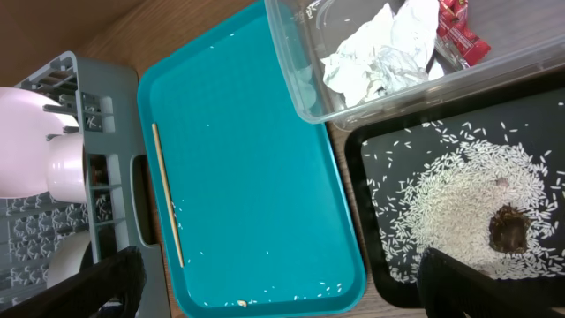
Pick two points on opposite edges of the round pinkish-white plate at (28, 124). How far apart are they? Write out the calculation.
Actual size ≈ 17.1 cm
Edges: (38, 94), (38, 193)
Size in pixels = 193 − 94 = 99 px
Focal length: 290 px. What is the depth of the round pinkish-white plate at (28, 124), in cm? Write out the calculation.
Depth = focal length × actual size ÷ size in pixels = 290 × 17.1 ÷ 99 = 50.1 cm
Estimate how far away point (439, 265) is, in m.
0.084
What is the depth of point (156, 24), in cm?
49.8
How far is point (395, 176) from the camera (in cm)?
31.3
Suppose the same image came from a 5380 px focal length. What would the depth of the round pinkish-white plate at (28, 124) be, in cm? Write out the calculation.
Depth = focal length × actual size ÷ size in pixels = 5380 × 17.1 ÷ 99 = 929.3 cm
